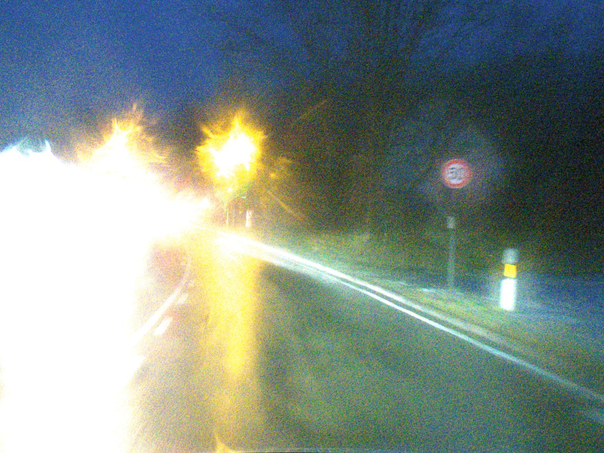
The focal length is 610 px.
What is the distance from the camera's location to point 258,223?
1574 inches

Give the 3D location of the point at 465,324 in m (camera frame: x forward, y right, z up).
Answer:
(9.30, 2.47, -1.42)

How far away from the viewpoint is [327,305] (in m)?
11.3

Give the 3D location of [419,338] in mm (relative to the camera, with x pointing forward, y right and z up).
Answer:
(8012, 1540, -1390)

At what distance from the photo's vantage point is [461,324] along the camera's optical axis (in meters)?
8.92

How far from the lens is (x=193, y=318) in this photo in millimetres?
9529

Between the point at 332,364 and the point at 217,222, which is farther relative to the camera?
the point at 217,222

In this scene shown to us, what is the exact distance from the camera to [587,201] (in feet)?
81.5

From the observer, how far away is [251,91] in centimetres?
2381

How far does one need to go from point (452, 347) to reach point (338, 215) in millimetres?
18573

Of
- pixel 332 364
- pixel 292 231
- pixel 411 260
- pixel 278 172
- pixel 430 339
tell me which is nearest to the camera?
pixel 332 364

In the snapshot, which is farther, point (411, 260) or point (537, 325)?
point (411, 260)

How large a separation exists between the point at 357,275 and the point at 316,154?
1479cm

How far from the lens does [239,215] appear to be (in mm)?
63216

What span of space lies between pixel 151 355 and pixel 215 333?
153 centimetres

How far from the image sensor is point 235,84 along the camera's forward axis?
23.0 metres

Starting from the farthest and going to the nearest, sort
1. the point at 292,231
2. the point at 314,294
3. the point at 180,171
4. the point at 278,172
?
the point at 180,171 → the point at 278,172 → the point at 292,231 → the point at 314,294

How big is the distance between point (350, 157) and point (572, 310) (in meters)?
17.9

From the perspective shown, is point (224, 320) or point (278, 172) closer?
point (224, 320)

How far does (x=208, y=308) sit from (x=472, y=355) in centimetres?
512

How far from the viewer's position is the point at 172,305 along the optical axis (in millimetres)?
11039

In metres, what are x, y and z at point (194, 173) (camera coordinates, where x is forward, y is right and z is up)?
(70.45, -12.49, 5.84)

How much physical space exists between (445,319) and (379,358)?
3.03 metres
